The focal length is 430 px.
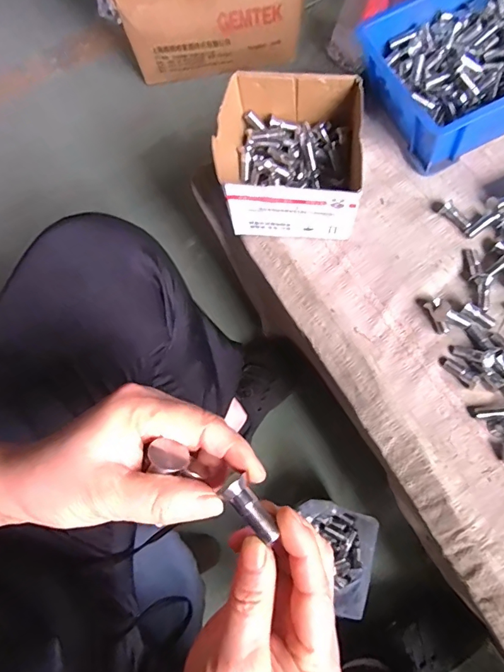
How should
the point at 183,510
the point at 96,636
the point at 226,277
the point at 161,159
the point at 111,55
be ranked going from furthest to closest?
the point at 111,55 → the point at 161,159 → the point at 226,277 → the point at 96,636 → the point at 183,510

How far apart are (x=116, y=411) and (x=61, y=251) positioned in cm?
20.5

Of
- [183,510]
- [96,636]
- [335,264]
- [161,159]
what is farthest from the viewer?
[161,159]

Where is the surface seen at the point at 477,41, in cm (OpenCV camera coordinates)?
(25.8, -33.5, 47.0)

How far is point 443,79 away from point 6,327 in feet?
1.697

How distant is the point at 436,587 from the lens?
553 mm

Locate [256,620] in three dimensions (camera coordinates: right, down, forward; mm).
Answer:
(3, 133, 204)

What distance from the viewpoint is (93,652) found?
32.0 cm

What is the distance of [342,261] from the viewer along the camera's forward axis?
46.4 centimetres

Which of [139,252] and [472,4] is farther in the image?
[472,4]

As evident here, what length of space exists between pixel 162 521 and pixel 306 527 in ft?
0.227

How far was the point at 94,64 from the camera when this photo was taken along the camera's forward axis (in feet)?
3.640

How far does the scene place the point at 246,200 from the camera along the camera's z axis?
0.421 meters

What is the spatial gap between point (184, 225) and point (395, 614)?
0.733 m

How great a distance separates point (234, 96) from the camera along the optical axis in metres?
0.462

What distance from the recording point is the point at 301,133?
48.2 cm

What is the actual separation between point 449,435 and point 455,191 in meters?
0.277

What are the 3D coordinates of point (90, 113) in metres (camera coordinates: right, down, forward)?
(-0.362, -0.506, 1.040)

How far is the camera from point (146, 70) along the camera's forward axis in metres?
0.970

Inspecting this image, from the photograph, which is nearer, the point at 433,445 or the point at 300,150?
the point at 433,445

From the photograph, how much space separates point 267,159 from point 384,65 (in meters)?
0.173

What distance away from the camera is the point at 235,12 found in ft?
2.841
